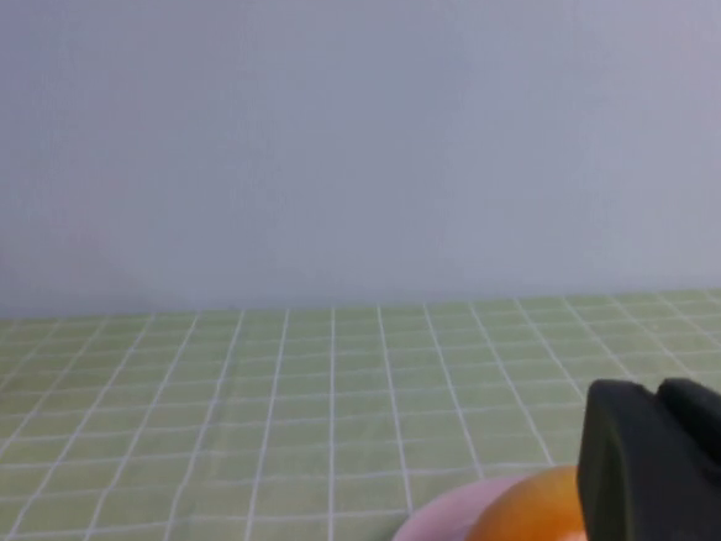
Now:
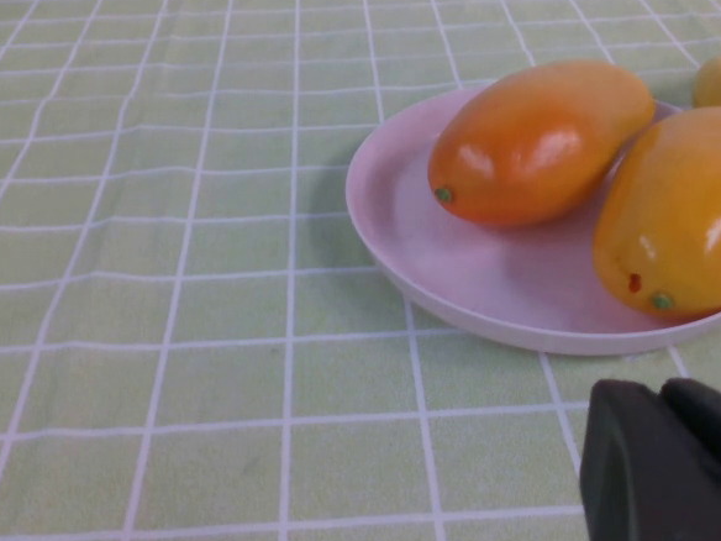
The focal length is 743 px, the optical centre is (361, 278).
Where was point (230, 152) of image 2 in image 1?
out of view
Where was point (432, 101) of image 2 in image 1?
[456, 492]
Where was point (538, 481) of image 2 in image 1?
out of view
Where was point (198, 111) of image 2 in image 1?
[243, 499]
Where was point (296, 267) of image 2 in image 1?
out of view
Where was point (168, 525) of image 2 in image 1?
out of view
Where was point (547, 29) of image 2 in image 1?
[553, 411]
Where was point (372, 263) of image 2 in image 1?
out of view
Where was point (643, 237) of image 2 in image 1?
out of view
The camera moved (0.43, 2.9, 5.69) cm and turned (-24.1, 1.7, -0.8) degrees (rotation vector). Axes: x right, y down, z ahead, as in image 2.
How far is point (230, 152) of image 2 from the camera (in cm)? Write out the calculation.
In image 1: out of view, so can't triangulate
Depth by eye ≈ 39.0 cm
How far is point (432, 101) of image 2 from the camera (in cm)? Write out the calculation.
In image 1: (456, 492)
Lens distortion: small
Corrected for the turn = (456, 492) rotated by (24.1, -1.7, 0.8) degrees = (430, 174)
Parallax in y = 174 − 101 = 73 px
Pixels from centre = 174 − 278 = -104 px
Depth = (focal length × move down − pixels from centre × move ahead) ÷ parallax = (743 × 2.9 − (-104) × 5.69) ÷ 73 = (2154.7 − (-591.76)) ÷ 73 = 2746.46 ÷ 73 = 37.6 cm
